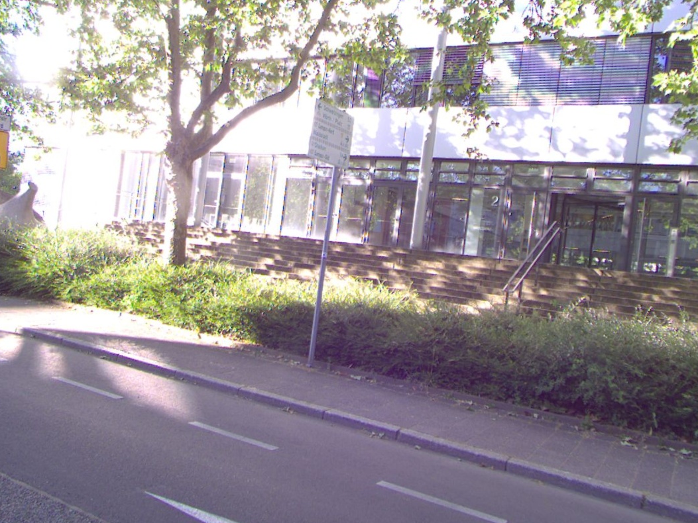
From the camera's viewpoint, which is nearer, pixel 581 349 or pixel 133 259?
pixel 581 349

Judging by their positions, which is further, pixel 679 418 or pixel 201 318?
pixel 201 318

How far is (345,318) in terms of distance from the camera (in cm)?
973

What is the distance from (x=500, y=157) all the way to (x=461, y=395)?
1445cm

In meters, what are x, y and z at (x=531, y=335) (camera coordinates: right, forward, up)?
(2.32, 8.47, -0.92)

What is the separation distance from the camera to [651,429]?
744 centimetres

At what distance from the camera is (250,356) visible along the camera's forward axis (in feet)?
31.3

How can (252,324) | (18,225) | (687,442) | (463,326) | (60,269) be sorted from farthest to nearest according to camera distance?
(18,225)
(60,269)
(252,324)
(463,326)
(687,442)

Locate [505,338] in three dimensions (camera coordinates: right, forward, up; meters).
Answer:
(2.03, 8.64, -0.97)

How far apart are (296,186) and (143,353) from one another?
1804 cm

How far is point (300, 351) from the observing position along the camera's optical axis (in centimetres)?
961

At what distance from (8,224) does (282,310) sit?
9.03 metres

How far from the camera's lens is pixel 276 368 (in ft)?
29.1

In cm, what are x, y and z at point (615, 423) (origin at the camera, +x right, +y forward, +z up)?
(300, 757, -177)

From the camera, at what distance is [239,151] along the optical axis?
2665 cm

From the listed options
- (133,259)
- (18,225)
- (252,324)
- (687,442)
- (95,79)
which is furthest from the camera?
(18,225)

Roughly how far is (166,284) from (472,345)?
5.44 m

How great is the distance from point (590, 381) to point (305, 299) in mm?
4801

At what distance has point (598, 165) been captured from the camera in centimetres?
2030

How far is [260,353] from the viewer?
387 inches

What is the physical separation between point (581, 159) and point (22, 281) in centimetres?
1592

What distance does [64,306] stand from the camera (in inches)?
474

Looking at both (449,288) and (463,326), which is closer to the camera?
(463,326)
